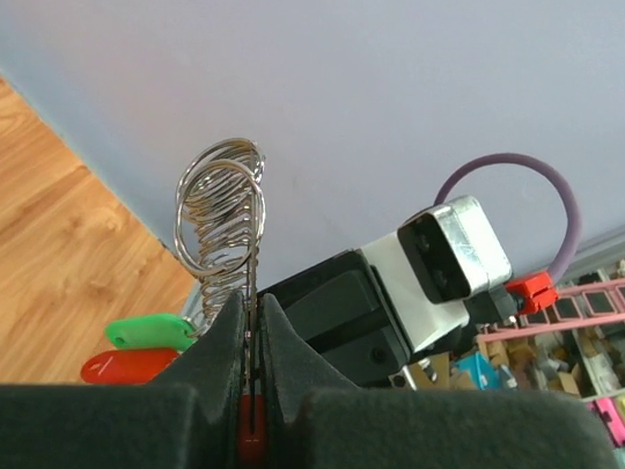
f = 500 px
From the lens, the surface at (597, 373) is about 389 cm away.
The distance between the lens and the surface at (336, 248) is 83 cm.
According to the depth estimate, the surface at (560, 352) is 413 cm from the camera.
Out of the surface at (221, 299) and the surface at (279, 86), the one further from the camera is the surface at (279, 86).
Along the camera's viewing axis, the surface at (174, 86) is 71 cm out.
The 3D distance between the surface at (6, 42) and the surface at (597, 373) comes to 429 cm.
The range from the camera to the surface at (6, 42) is 70 cm.
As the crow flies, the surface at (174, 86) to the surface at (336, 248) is 36 cm.
